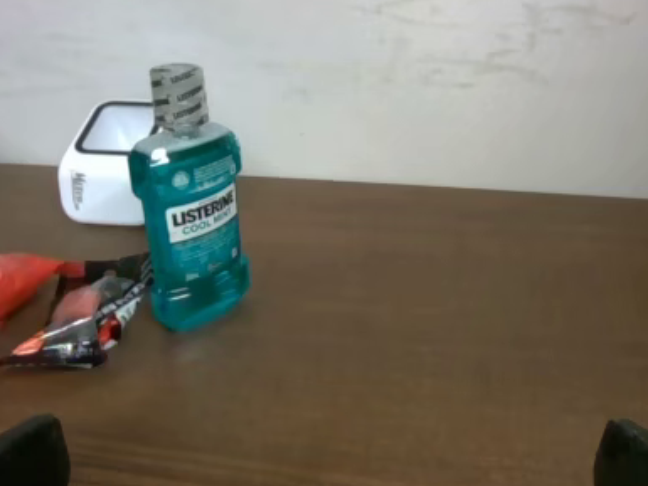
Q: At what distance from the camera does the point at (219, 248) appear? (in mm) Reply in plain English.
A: In camera coordinates, the point at (219, 248) has a depth of 375 millimetres.
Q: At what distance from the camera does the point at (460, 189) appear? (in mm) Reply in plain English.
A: In camera coordinates, the point at (460, 189) has a depth of 616 millimetres.
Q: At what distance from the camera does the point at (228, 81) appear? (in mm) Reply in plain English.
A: In camera coordinates, the point at (228, 81) has a depth of 594 millimetres.
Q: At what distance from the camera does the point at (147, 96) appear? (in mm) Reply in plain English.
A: In camera coordinates, the point at (147, 96) has a depth of 609 millimetres.
